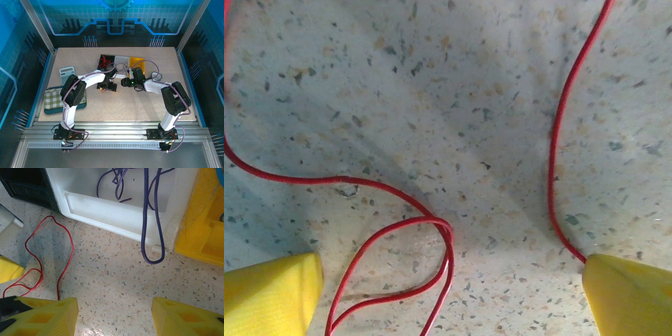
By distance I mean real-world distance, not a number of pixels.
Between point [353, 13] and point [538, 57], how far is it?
Approx. 4.9 cm.

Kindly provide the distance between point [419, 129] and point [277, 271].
Approx. 5.6 cm.

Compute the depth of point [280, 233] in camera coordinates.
Approx. 8.9 cm.

